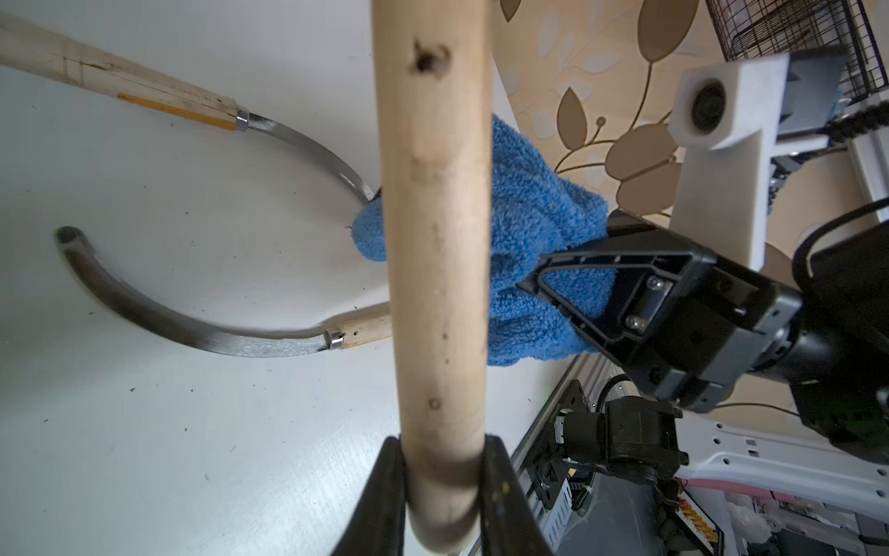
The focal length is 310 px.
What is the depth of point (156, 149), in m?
0.21
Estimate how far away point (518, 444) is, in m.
0.40
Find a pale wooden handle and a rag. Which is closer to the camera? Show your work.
Pale wooden handle: at (199, 103), depth ≈ 22.0 cm
Rag: at (547, 215), depth ≈ 14.2 cm
Comparison: 14.2 < 22.0
Closer to the camera: rag
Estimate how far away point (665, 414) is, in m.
0.39
